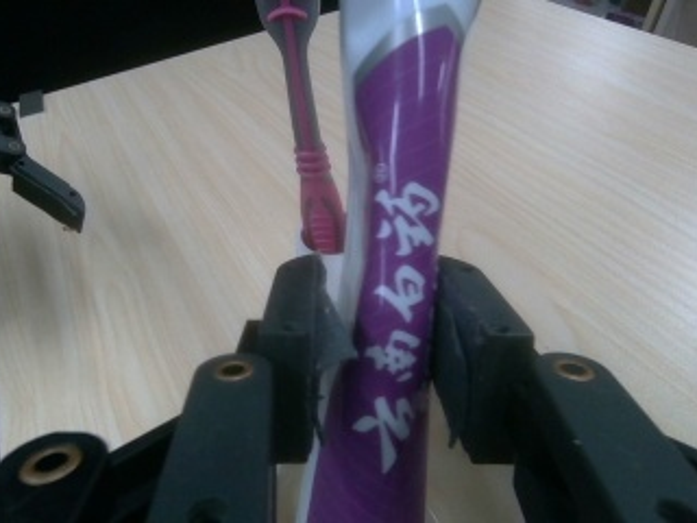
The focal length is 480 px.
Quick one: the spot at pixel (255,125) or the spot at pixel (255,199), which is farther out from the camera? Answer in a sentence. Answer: Of the spot at pixel (255,199) and the spot at pixel (255,125), the one farther from the camera is the spot at pixel (255,125).
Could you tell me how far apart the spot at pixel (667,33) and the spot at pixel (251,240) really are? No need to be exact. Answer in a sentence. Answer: The distance of the spot at pixel (667,33) from the spot at pixel (251,240) is about 1574 mm.
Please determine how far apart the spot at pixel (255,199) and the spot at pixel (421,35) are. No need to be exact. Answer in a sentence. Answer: Measured in 3D, the distance from the spot at pixel (255,199) to the spot at pixel (421,35) is 246 mm.
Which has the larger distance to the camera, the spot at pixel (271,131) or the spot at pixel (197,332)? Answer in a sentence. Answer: As for the spot at pixel (271,131) and the spot at pixel (197,332), the farther away is the spot at pixel (271,131).
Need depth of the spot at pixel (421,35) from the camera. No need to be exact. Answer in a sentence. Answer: The camera sees the spot at pixel (421,35) at a depth of 82 mm.
